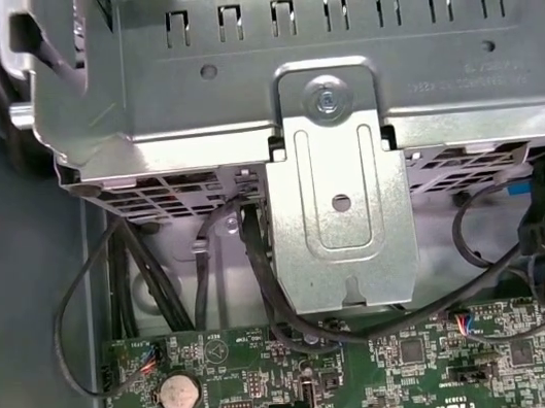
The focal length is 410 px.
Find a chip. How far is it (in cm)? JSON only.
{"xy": [521, 350], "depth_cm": 21.4}
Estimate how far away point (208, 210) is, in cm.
21.6
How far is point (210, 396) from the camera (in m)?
0.21
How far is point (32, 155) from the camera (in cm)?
15.0
